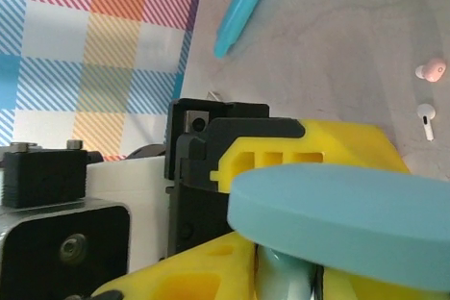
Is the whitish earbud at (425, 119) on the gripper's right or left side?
right
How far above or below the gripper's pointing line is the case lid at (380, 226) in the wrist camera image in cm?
3.0 up
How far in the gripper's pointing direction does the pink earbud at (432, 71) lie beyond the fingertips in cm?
24.3
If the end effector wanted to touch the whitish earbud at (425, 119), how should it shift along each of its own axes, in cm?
12.8 right, 8.6 down, 22.9 forward
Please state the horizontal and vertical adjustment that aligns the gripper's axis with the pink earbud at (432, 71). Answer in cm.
13.1 right, 4.5 down
